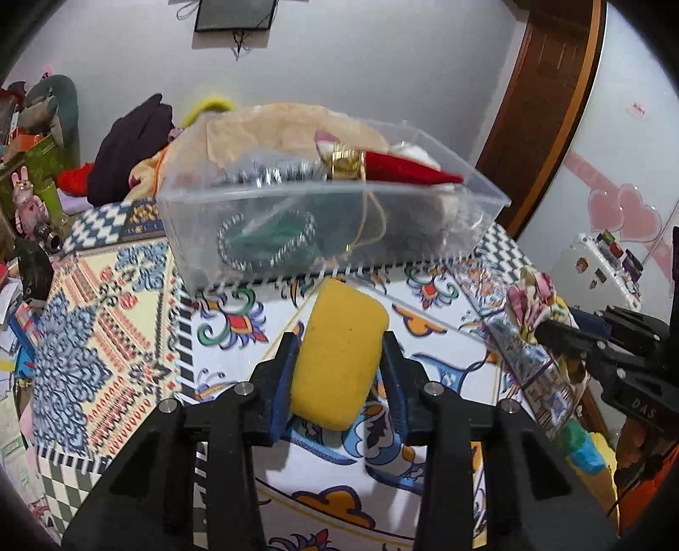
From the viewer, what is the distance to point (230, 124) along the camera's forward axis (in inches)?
8.22

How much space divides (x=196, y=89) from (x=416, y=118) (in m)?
1.484

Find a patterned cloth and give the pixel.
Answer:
[107, 322]

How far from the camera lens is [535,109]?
1286 mm

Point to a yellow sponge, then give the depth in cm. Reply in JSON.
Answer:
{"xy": [339, 353], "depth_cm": 10.5}

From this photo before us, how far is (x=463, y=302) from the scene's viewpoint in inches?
7.73

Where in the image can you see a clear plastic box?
(330, 220)

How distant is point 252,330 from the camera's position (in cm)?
14.8

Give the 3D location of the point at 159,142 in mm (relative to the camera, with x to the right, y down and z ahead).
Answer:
(-527, -383, 554)

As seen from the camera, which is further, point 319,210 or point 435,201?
point 435,201

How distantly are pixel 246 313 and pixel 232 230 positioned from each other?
0.054m

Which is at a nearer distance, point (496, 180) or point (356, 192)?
point (356, 192)

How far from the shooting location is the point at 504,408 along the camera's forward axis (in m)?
0.062

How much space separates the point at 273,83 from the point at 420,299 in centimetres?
150.9

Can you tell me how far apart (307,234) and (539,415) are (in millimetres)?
218

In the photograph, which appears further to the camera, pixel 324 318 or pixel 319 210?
pixel 319 210

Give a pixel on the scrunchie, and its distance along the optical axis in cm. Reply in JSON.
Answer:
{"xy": [529, 302], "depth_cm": 13.5}

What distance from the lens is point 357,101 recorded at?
4.574 ft

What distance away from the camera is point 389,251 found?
19.3 cm

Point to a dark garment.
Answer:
(127, 151)

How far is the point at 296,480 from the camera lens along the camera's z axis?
9.6 centimetres

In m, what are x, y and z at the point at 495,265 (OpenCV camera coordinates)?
(0.168, -0.009, 0.247)
